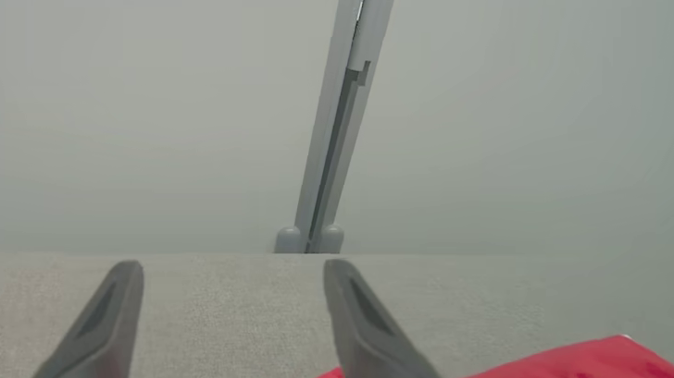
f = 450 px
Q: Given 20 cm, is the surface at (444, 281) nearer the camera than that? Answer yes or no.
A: no
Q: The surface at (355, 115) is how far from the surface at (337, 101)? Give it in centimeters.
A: 3.3 cm
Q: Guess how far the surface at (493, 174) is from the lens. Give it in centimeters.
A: 79.2 cm
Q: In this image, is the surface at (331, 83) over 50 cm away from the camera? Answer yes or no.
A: yes
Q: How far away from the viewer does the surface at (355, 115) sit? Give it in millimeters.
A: 676 mm
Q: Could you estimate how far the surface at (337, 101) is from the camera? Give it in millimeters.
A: 662 mm
